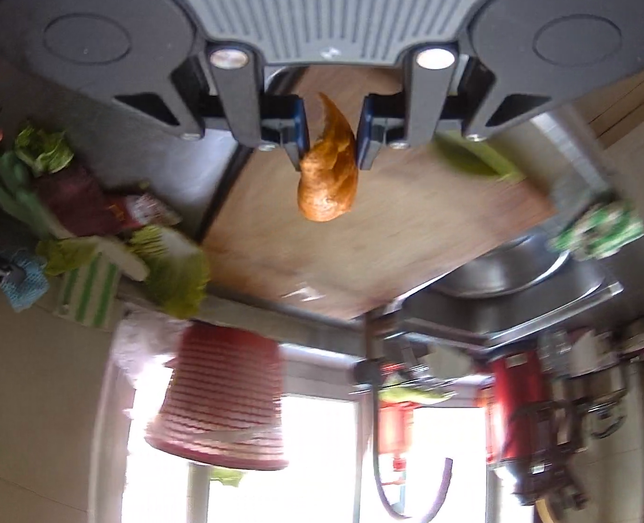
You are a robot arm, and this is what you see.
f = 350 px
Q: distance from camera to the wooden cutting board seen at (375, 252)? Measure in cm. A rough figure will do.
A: 37
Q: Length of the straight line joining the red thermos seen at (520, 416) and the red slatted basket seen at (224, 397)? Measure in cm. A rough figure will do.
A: 60
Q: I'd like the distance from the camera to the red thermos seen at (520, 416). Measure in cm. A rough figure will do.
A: 62
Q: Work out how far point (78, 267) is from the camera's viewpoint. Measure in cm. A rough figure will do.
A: 41
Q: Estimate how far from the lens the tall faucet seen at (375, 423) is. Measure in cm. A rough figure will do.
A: 47
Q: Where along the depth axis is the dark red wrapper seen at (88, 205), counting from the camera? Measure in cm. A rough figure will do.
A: 32
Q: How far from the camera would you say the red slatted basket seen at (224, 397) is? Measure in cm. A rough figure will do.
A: 44
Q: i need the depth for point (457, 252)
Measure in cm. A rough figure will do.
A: 35
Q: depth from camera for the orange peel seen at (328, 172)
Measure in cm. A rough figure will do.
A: 12
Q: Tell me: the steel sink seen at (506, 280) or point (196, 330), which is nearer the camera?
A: point (196, 330)
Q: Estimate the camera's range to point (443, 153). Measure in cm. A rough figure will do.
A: 24
